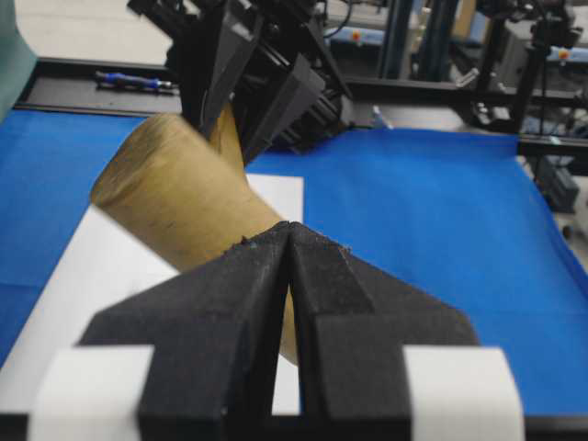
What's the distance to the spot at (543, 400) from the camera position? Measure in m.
The spot at (543, 400) sits about 0.456 metres away.
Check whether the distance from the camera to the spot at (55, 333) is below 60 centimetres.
Yep
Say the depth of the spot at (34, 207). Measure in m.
0.617 metres from the camera.
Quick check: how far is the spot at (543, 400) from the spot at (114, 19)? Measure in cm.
Roughly 310.8 centimetres.
